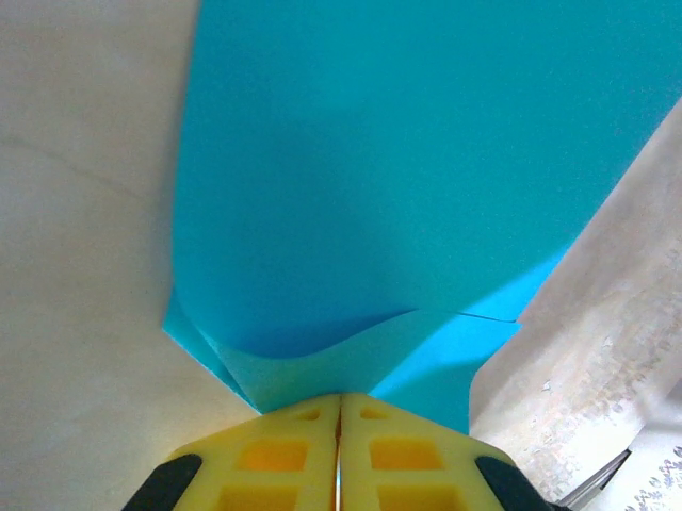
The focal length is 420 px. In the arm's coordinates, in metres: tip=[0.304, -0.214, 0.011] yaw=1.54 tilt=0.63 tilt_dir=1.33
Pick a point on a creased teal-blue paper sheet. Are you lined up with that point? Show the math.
Creased teal-blue paper sheet: pixel (394, 164)
Spot straight below the gripper: (335, 409)
Error right in the picture ≈ 0.012 m
Error up in the picture ≈ 0.053 m
Picture right, in the arm's axes = (cos(yaw), sin(yaw)) = (cos(1.54), sin(1.54)) = (0.031, 1.000)
Picture up, in the arm's axes = (-sin(yaw), cos(yaw)) = (-1.000, 0.031)
Move = error right × picture right + error up × picture up = 0.012 × (0.031, 1.000) + 0.053 × (-1.000, 0.031) = (-0.053, 0.014) m
Target = tip + move = (0.304, -0.214) + (-0.053, 0.014) = (0.251, -0.200) m
Length of the move = √((-0.053)² + 0.014²) = 0.055 m
Lined up (within 0.02 m)? 0.055 ≥ 0.02, so no
